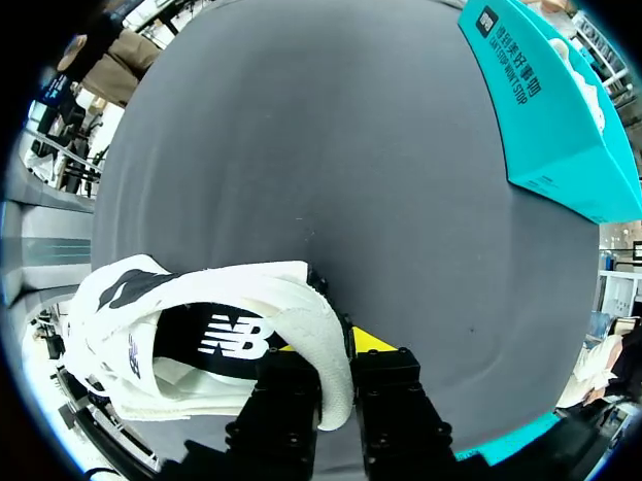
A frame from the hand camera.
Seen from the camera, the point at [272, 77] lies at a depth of 0.202 meters.
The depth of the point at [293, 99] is 0.197 meters.
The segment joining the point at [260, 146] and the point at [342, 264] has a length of 0.141 meters.
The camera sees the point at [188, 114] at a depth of 0.213 meters.
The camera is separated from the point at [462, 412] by 0.163 meters.
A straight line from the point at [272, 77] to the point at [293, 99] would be 0.053 meters long.
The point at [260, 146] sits 0.198 meters from the camera.
